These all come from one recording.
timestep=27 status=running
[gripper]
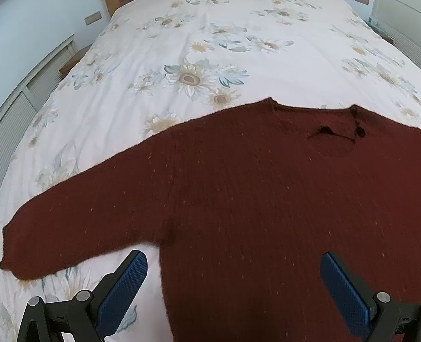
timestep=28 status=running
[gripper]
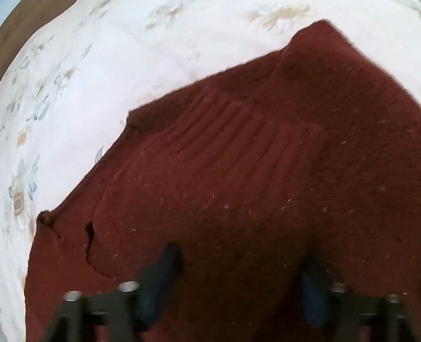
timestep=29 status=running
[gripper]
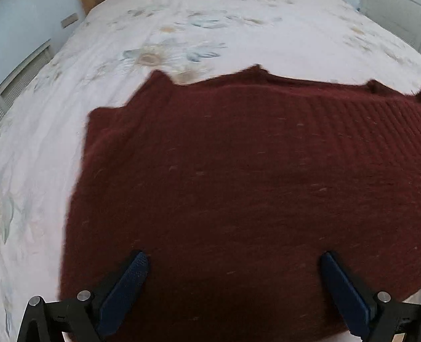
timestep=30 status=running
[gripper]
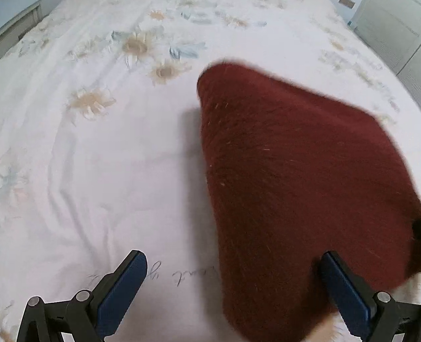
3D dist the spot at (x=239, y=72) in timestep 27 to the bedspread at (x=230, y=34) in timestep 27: 0.332 metres
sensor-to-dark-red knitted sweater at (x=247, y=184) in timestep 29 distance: 0.120 metres
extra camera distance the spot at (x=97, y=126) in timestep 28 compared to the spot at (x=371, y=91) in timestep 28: 0.118 metres
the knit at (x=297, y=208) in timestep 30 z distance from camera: 0.128 metres
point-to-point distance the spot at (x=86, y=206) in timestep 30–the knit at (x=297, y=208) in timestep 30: 0.180 metres
